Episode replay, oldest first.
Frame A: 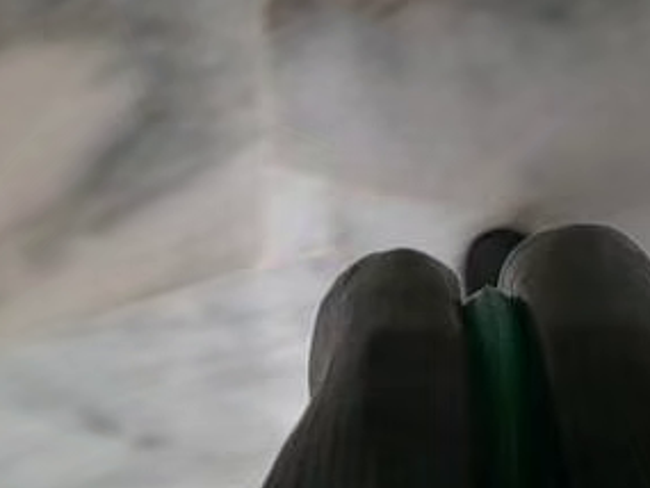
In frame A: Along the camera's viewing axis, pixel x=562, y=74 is 614 millimetres out.
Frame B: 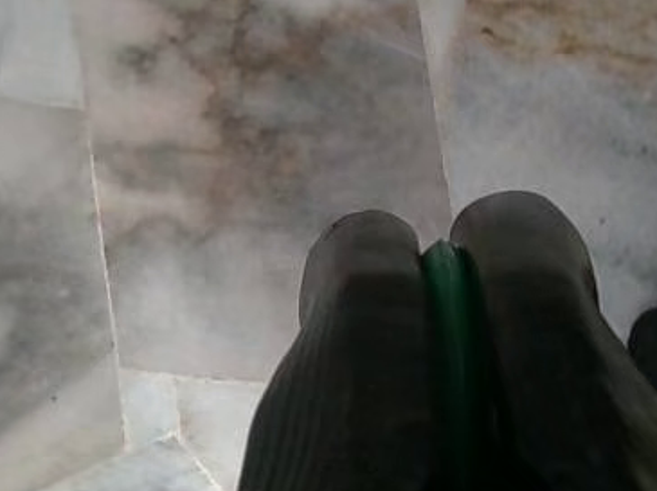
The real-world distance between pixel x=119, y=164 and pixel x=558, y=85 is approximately 407 millimetres.
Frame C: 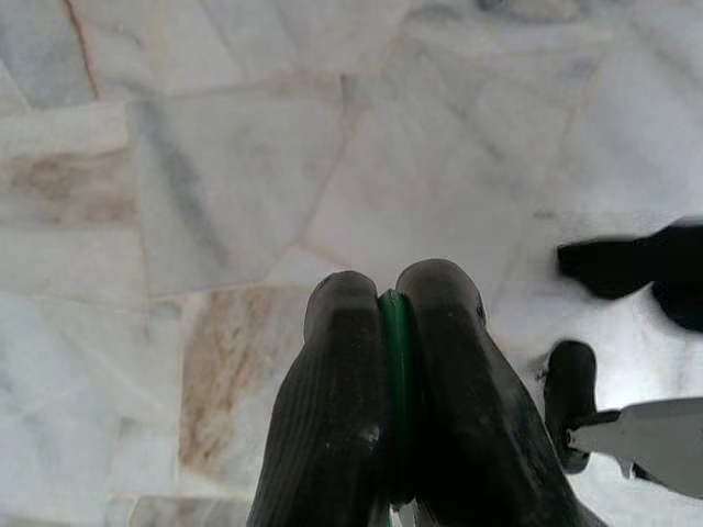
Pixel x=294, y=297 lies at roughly 675 millimetres from the camera.
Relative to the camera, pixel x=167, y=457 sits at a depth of 657 millimetres.
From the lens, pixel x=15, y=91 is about 711 millimetres away.
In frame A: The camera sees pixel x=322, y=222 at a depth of 649 millimetres.
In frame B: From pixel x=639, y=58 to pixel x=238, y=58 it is 377 millimetres.
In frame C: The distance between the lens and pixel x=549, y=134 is 698 millimetres.
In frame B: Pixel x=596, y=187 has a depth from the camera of 665 millimetres.
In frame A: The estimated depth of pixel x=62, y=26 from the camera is 665 millimetres.
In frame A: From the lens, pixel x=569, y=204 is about 621 millimetres away.
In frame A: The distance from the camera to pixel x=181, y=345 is 673 millimetres.
